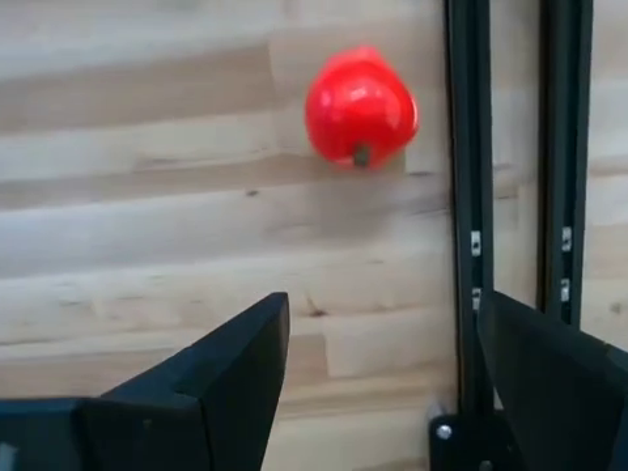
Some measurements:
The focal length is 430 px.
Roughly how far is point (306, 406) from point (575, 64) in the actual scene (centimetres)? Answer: 27.4
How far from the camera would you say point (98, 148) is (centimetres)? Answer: 26.8
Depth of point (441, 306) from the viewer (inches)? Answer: 10.9
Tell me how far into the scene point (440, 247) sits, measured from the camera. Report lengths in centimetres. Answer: 26.8
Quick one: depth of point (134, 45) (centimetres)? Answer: 25.3
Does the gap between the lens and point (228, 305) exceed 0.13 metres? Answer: yes
